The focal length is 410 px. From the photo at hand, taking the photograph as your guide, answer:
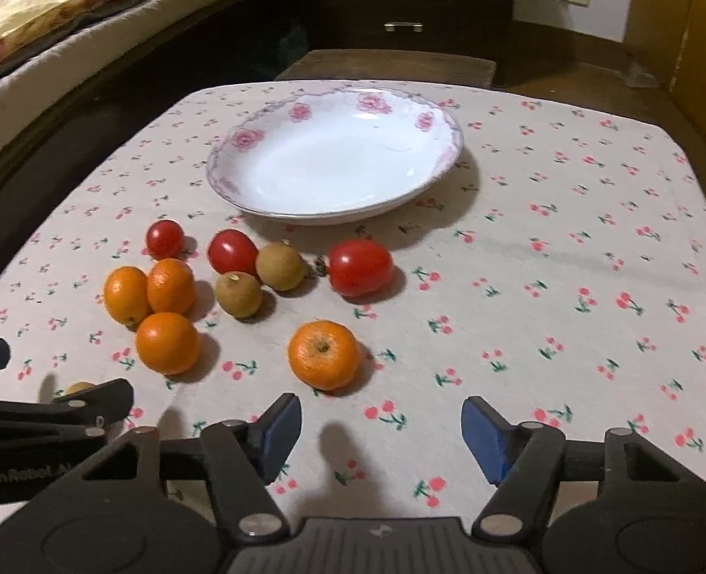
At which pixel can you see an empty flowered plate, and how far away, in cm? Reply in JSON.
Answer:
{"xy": [432, 119], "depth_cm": 30.7}

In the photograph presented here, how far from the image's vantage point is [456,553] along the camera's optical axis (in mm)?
48

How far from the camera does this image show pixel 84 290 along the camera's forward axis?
263mm

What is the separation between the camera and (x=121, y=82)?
447 millimetres

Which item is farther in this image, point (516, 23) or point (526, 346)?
point (516, 23)

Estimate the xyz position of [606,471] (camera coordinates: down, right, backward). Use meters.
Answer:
(0.035, 0.049, -0.062)

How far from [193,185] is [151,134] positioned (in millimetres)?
161

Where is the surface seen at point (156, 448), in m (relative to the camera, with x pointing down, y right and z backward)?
(0.034, -0.043, -0.076)

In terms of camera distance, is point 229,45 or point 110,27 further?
point 229,45

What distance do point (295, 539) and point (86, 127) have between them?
1.745 feet

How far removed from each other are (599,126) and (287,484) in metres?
0.403

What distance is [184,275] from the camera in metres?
0.228

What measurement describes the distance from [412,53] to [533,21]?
0.991m

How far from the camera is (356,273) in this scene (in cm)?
21.9

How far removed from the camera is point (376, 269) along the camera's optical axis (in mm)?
219

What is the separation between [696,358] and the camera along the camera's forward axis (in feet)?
0.573

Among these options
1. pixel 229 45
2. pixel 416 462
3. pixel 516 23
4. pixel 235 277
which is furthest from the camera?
pixel 516 23

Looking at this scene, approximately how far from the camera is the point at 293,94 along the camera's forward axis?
42.9 cm
